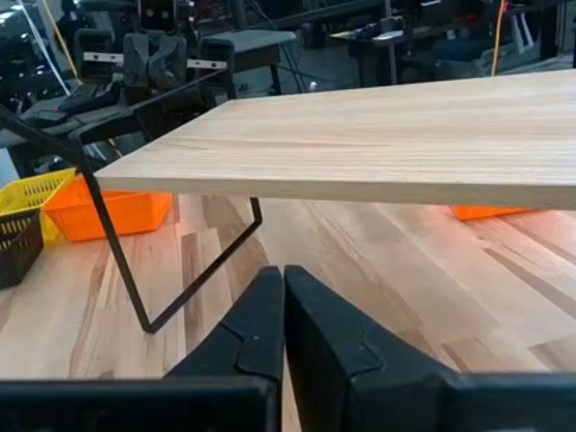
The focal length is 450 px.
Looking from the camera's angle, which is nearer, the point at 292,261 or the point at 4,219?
the point at 292,261

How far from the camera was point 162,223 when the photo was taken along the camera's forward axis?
58.8 cm

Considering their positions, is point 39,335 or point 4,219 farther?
point 4,219

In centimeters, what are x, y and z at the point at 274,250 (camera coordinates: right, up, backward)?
(-1.6, -3.6, -48.0)

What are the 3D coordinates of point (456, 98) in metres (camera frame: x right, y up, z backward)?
(0.118, 0.084, -0.331)

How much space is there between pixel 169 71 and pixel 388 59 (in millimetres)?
2765

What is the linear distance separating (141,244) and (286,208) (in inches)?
7.30

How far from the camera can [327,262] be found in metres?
0.440

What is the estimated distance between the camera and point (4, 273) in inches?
19.45

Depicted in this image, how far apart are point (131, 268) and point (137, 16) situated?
321mm

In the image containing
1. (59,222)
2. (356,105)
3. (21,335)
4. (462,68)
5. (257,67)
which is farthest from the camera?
(462,68)

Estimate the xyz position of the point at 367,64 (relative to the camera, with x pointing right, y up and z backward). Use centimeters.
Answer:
(52.2, 101.4, -306.2)

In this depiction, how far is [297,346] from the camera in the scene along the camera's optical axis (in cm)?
8.6

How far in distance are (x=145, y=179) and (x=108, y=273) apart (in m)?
0.237

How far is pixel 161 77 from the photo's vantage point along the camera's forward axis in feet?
1.661

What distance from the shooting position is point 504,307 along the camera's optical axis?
0.348m

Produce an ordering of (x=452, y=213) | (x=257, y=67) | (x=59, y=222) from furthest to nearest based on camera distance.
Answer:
(x=257, y=67) > (x=59, y=222) > (x=452, y=213)

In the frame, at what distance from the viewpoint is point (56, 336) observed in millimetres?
399

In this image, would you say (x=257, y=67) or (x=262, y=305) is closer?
(x=262, y=305)

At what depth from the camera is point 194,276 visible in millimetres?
455

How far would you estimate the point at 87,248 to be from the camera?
56.0 cm

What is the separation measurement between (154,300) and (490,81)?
1.126 ft

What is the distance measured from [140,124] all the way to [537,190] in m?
1.058
